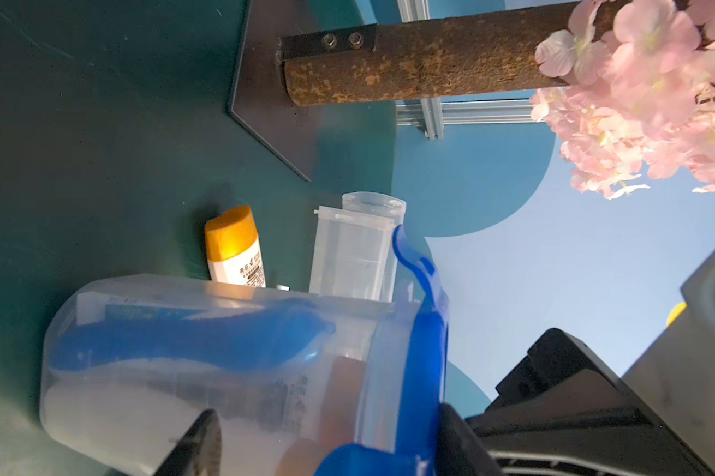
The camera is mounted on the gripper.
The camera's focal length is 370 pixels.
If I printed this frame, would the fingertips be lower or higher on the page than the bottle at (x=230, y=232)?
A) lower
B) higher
A) lower
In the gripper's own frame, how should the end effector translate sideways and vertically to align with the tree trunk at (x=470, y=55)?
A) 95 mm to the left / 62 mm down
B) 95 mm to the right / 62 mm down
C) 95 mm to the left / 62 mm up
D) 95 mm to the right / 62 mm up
D) 95 mm to the right / 62 mm up
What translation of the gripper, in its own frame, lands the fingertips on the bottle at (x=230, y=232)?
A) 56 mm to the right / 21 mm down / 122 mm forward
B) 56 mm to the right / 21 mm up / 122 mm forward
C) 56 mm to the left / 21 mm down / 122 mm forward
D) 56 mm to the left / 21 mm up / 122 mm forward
C) 56 mm to the left / 21 mm down / 122 mm forward
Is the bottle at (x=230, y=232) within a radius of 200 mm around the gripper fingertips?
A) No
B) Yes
B) Yes
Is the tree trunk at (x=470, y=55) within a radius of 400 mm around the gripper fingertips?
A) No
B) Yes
B) Yes
